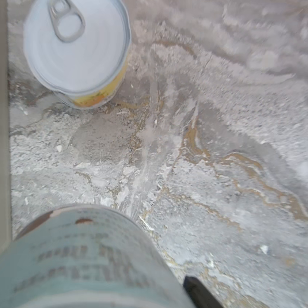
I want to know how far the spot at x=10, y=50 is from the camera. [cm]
The spot at x=10, y=50 has a depth from the camera of 20.8 cm.
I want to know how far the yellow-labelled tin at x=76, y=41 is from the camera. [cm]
The yellow-labelled tin at x=76, y=41 has a depth from the camera of 16.3 cm.
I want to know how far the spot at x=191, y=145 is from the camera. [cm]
The spot at x=191, y=145 has a depth from the camera of 23.8 cm.
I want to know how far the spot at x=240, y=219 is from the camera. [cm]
The spot at x=240, y=219 has a depth from the camera of 24.7 cm.
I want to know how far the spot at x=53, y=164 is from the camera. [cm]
The spot at x=53, y=164 has a depth from the camera of 21.7 cm.
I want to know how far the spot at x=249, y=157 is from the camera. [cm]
The spot at x=249, y=157 has a depth from the camera of 24.6 cm.
